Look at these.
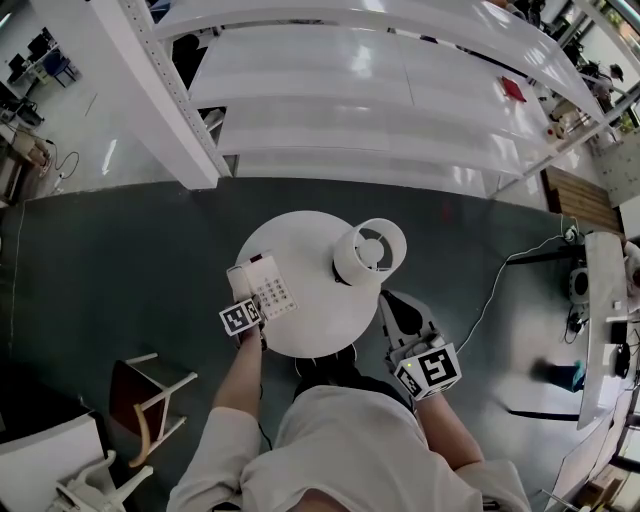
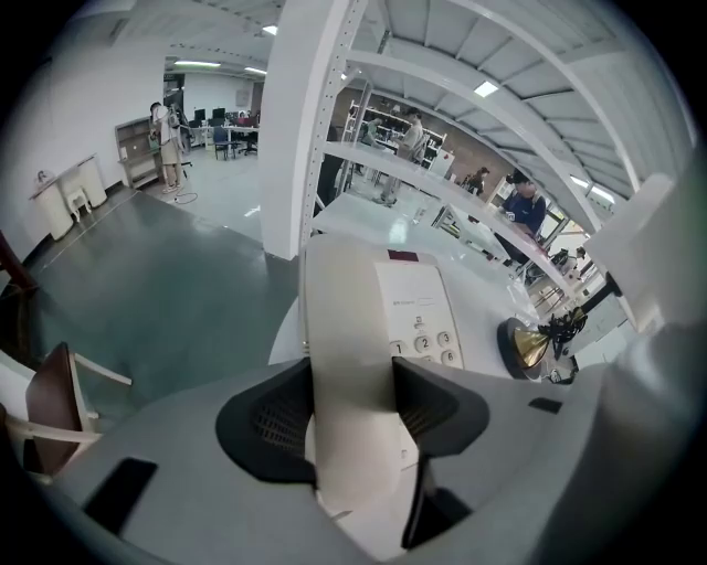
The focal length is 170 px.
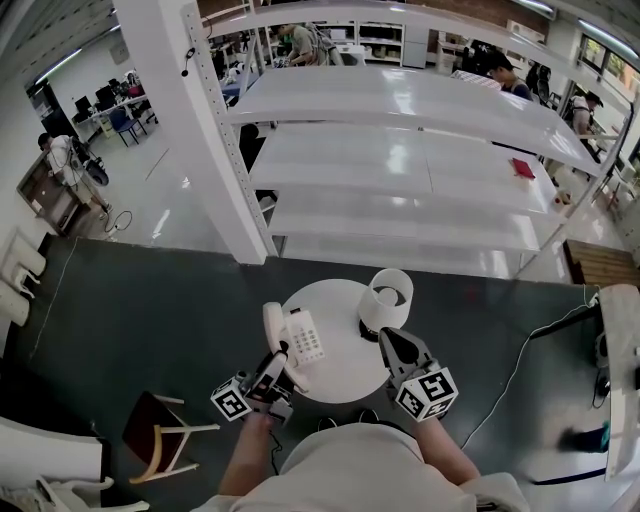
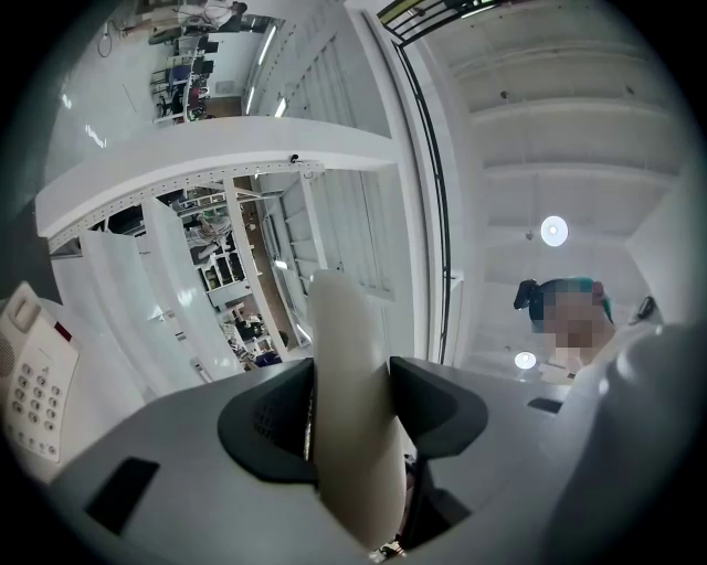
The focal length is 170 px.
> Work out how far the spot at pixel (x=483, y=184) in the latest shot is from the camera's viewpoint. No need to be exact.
235 centimetres
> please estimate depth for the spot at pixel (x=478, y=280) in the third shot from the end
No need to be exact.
99 centimetres
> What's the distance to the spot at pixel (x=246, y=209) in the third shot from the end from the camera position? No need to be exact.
189 centimetres
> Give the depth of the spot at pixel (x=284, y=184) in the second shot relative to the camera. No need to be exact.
72 centimetres
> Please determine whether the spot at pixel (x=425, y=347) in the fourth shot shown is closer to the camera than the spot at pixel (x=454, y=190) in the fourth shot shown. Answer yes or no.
Yes
